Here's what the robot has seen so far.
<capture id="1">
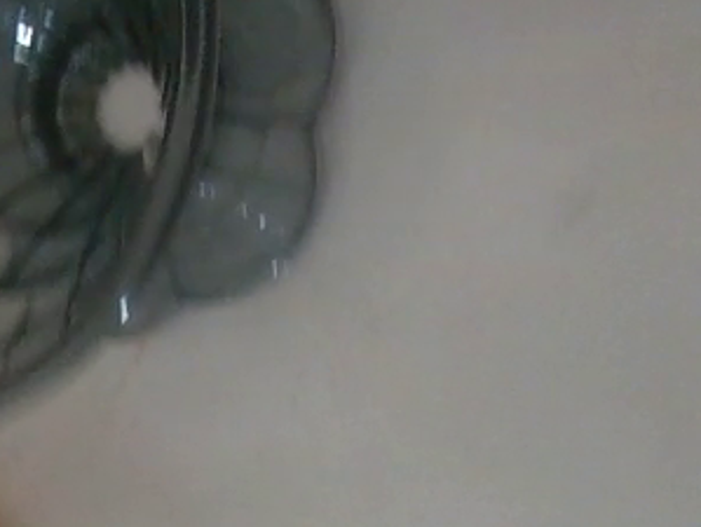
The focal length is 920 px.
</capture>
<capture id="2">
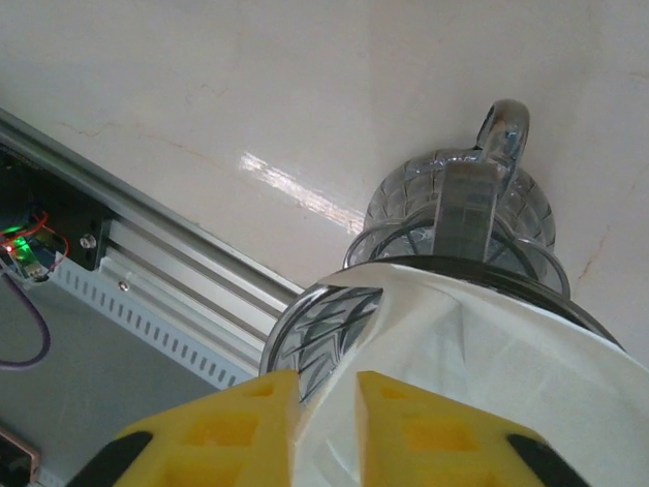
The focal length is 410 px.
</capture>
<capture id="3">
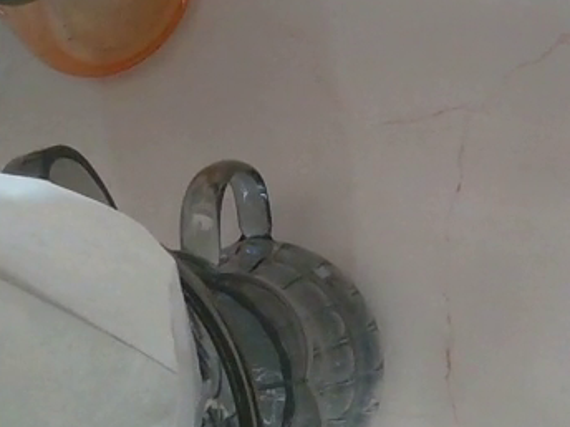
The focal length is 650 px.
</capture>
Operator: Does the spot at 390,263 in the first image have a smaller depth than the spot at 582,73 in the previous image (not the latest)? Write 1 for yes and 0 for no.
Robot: 1
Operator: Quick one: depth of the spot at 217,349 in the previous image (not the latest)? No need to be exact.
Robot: 374 mm.
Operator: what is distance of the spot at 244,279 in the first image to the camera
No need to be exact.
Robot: 189 mm.
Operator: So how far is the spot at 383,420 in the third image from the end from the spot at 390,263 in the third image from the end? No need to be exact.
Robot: 32 mm.
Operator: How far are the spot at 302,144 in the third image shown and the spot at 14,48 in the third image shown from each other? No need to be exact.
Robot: 173 mm.
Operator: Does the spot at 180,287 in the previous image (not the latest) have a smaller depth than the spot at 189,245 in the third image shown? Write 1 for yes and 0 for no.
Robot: 0
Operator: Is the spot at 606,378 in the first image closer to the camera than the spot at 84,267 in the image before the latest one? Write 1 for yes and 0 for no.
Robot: 1
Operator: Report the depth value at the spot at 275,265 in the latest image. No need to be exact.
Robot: 264 mm.
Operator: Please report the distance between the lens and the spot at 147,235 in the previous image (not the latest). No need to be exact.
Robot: 353 mm.
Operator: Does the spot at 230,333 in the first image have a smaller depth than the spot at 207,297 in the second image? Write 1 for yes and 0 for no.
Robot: 1
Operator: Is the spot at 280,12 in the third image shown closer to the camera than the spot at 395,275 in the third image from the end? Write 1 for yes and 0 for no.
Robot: 0
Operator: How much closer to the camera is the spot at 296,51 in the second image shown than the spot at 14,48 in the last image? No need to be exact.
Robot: 105 mm.
